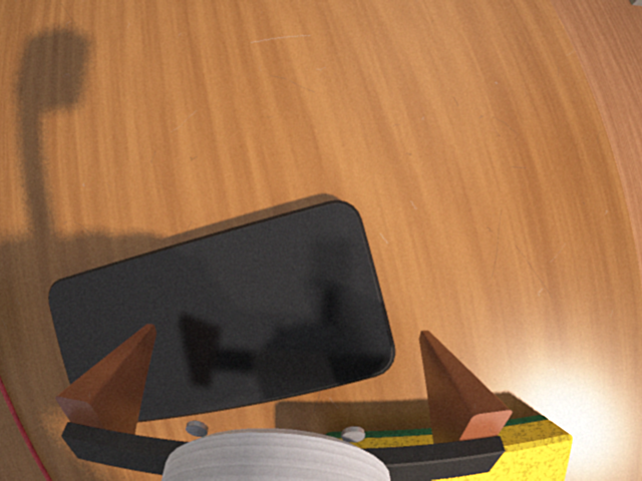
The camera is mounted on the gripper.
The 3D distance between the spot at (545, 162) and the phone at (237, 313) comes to 15 cm.
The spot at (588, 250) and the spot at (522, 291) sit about 4 cm from each other.
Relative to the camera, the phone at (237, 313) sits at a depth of 15 cm.
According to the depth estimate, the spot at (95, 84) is 16 cm from the camera.
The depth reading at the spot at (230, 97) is 16 cm.
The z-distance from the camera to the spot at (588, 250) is 15 cm.
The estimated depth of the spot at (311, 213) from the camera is 15 cm.
